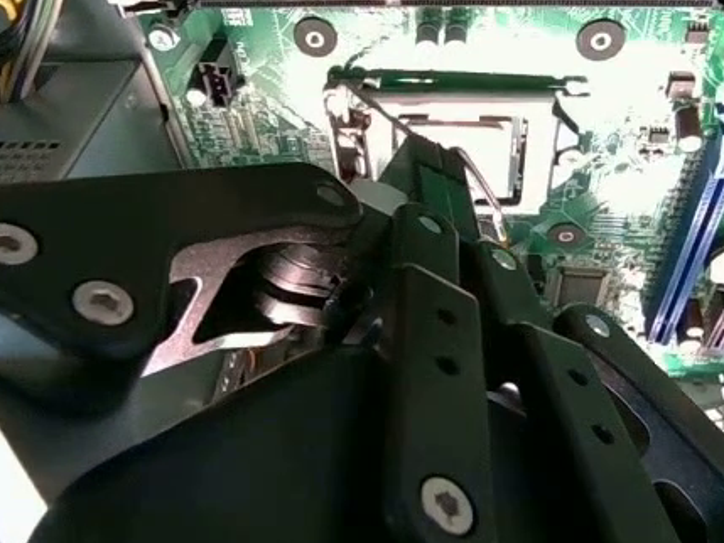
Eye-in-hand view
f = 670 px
Q: Can you tell how far the motherboard at [613, 147] is from the camera?
A: 19.2 cm.
Q: What is the distance between the surface at [566, 201] and the surface at [497, 253], measured point to point?
A: 9.1 cm.
Q: Quick one: depth of the surface at [478, 454]?
A: 7.3 cm.
Q: which is nearer, the surface at [461, 12] or the surface at [218, 483]
A: The surface at [218, 483].
